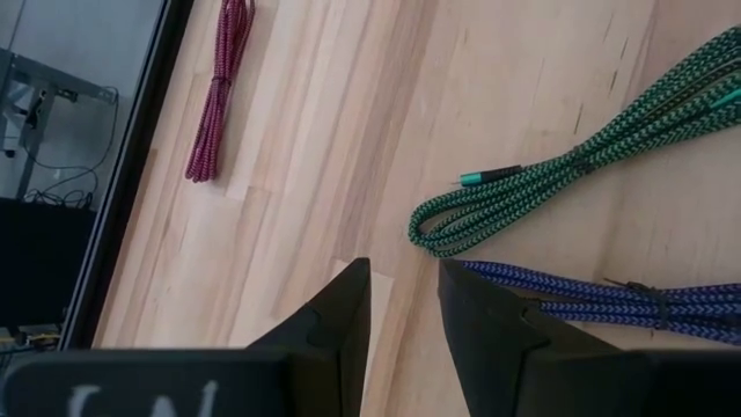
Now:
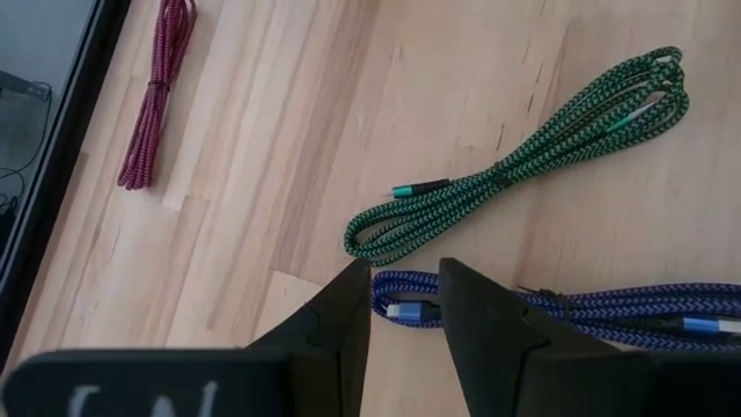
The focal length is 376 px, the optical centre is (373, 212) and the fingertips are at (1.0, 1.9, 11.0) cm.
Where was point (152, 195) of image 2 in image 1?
[216, 187]
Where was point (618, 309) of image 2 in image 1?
[727, 306]
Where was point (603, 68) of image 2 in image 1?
[702, 41]
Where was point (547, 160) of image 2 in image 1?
[636, 142]
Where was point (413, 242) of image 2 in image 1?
[483, 231]
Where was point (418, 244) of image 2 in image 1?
[488, 234]
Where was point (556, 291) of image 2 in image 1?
[647, 284]
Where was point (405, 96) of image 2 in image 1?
[472, 80]
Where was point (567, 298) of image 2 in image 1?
[663, 292]
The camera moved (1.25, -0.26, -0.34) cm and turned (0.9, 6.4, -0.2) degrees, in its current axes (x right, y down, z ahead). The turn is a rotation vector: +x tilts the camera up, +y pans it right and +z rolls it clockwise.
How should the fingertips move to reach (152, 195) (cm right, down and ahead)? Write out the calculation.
In image 1: (216, 187)
Lens distortion: small, but the point shifts too little to triangulate reliably
Depth ≈ 29.1 cm
Right of the camera ≈ -17.3 cm
Down from the camera ≈ -1.3 cm
From the fingertips = (right, down, depth) − fingertips = (-17.3, -1.3, 29.1) − (1.0, 1.9, 11.0) = (-18.3, -3.2, 18.1) cm
Between the fingers? no
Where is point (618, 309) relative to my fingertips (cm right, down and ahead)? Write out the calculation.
In image 1: (727, 306)
Lens distortion: small
Corrected for the turn = (727, 306) rotated by (-0.9, -6.4, 0.2) degrees = (656, 305)
Disparity in x = 656 − 618 = 38 px
Pixels from centre = 656 − 373 = 283 px
Depth = (focal length × move right − pixels from centre × move ahead) ÷ disparity = (376 × 1.25 − 283 × (-0.34)) ÷ 38 = (470 − (-96.22)) ÷ 38 = 566.22 ÷ 38 = 14.9 cm
Right of the camera = (x − centre x) × depth ÷ focal length = (618 − 373) × 14.9 ÷ 376 = 9.7 cm
Down from the camera = (y − centre y) × depth ÷ focal length = (309 − 212) × 14.9 ÷ 376 = 3.8 cm
From the fingertips = (right, down, depth) − fingertips = (9.7, 3.8, 14.9) − (1.0, 1.9, 11.0) = (8.7, 1.9, 3.9) cm
Between the fingers? no
